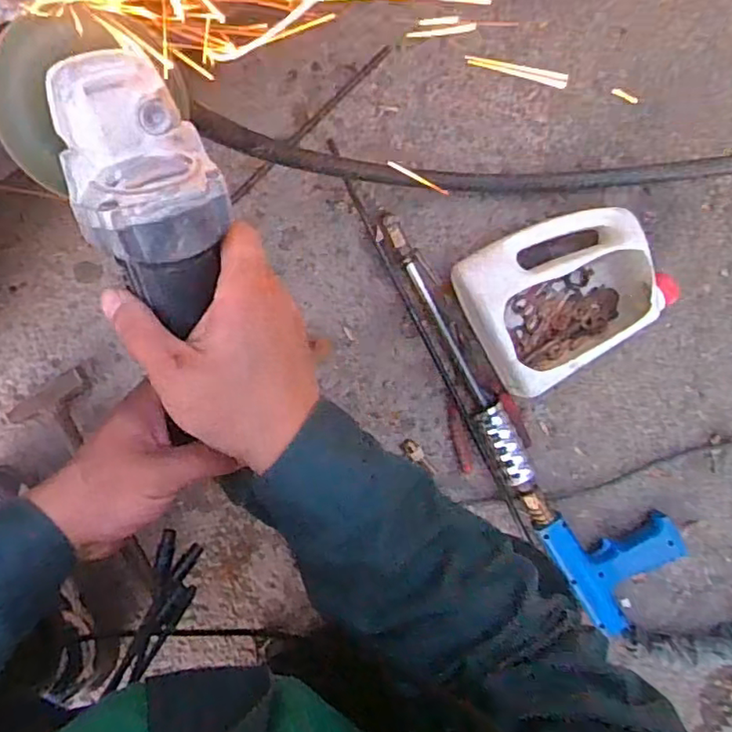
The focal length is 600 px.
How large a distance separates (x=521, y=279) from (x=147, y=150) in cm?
46.7

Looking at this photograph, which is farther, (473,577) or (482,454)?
(482,454)

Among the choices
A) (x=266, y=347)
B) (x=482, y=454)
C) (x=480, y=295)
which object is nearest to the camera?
(x=266, y=347)

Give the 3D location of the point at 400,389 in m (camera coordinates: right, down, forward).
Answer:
(0.043, 0.030, 0.755)

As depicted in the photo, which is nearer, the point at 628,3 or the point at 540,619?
the point at 540,619

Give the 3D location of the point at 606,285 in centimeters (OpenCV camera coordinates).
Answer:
(30.6, -10.2, 76.9)

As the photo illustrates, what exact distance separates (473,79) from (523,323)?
0.313 meters

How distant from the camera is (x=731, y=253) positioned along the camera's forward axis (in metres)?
0.795

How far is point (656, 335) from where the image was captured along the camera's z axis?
2.563 ft

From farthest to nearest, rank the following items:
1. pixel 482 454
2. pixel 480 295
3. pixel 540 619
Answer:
pixel 482 454, pixel 480 295, pixel 540 619

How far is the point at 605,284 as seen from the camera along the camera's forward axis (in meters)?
0.769

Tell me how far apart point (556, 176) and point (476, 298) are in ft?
0.729

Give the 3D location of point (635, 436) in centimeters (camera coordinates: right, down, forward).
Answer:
(35.1, 9.2, 78.3)

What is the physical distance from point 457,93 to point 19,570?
2.290 feet

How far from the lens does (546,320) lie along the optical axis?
758 millimetres

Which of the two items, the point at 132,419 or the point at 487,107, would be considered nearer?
the point at 132,419

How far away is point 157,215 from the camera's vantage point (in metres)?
0.285

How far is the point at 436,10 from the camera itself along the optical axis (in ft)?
2.417

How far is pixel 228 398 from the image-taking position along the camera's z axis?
0.308 metres

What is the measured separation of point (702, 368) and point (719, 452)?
0.112 metres

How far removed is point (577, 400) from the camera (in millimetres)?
772

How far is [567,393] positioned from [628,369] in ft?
0.285

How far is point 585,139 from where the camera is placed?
76.7 cm
